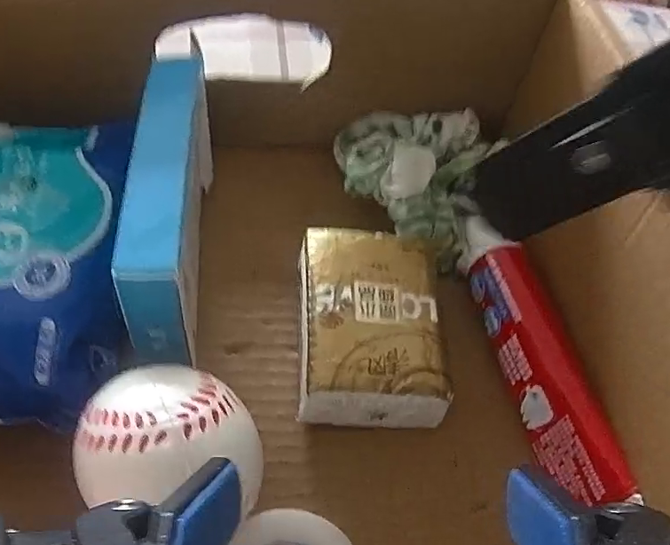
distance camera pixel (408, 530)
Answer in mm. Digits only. 215
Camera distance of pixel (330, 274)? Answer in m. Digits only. 0.242
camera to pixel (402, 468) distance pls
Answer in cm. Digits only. 22.9
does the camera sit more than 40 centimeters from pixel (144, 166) Nope.
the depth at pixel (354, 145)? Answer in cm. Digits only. 29.1
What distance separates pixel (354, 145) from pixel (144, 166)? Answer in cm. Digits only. 11.0
